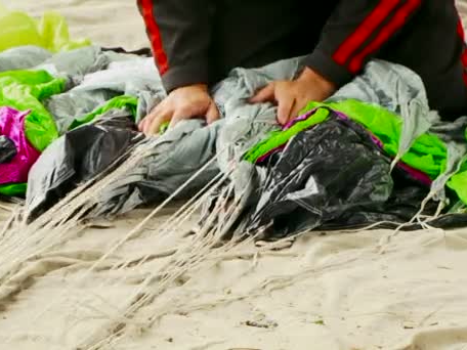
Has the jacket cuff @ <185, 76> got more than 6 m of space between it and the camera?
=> no
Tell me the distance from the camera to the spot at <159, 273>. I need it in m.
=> approx. 2.63 m
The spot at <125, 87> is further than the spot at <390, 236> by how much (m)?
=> approx. 0.58 m
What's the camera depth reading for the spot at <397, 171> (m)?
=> approx. 2.98 m
